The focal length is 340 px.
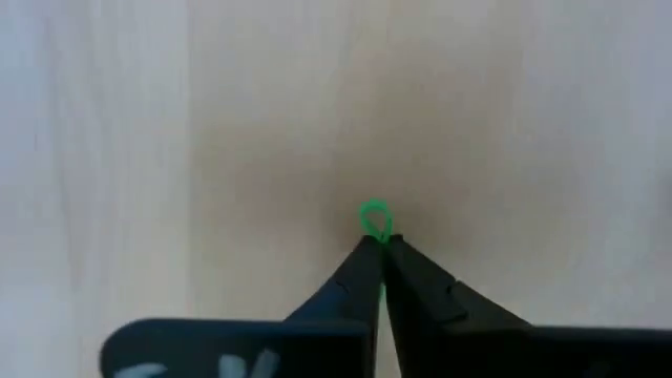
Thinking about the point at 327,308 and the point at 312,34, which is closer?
the point at 327,308

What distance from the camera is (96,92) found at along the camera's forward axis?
110 mm

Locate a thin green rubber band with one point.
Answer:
(373,219)

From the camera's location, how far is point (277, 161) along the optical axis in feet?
0.353

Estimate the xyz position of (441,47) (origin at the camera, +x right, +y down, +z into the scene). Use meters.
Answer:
(0.028, -0.040, 0.093)

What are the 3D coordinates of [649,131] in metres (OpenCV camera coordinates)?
(0.084, -0.017, 0.091)

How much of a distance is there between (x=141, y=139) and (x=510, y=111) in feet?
0.378

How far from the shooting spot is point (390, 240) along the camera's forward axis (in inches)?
3.97

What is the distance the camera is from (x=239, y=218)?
4.50 inches

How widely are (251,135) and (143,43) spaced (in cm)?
4.4

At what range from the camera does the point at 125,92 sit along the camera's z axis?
10.9cm

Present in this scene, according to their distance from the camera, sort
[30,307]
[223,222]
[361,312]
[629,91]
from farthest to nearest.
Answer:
[30,307] > [223,222] > [629,91] > [361,312]

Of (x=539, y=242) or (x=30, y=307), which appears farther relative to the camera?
(x=30, y=307)

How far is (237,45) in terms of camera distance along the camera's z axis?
0.100 m

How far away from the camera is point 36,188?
0.401 ft

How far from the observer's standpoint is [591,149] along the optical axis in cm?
9.4

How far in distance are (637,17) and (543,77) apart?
25 millimetres

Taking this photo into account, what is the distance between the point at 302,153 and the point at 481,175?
5.4 centimetres
